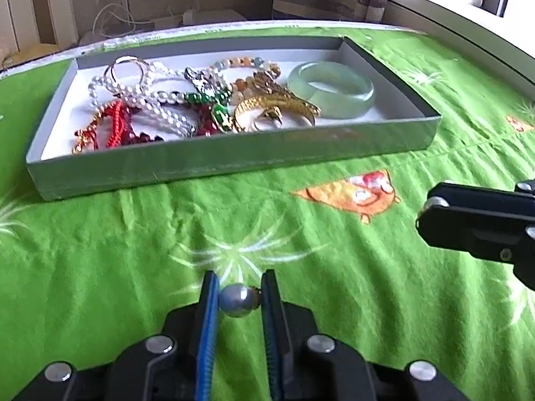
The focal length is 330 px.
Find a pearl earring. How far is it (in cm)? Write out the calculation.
Location: (240, 299)
Opposite edges: (239, 283), (239, 317)
Apparent span = 317 - 283 = 34 px
Real span ≈ 1.3 cm
Distance = focal length · real span / apparent span = 330 · 1.3 / 34 = 12.6 cm
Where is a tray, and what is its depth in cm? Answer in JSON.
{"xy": [145, 174], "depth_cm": 19.0}
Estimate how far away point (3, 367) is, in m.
0.11
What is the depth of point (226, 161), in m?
0.20
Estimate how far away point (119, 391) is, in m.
0.06
